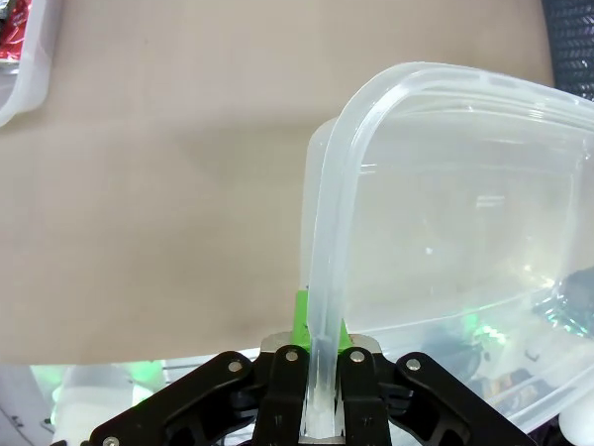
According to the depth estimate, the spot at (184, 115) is thirty-three centimetres from the camera.
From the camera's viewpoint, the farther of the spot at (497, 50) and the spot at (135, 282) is the spot at (497, 50).
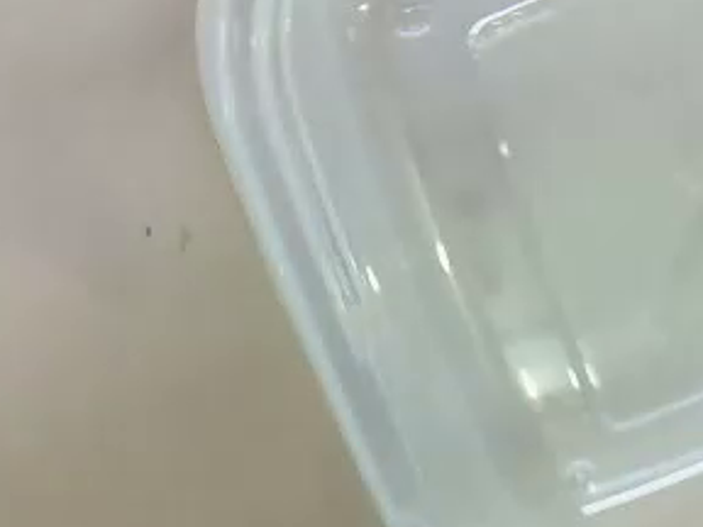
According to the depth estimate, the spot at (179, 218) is twenty centimetres from the camera.
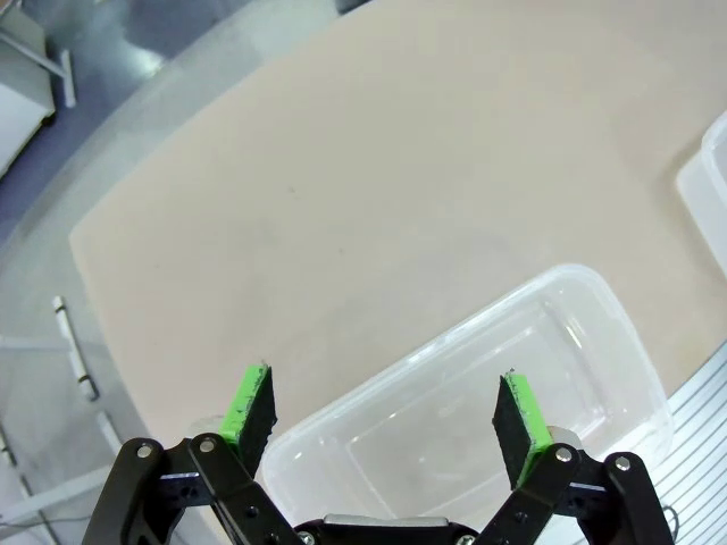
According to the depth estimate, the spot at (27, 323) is one hundred fifty-three centimetres from the camera.
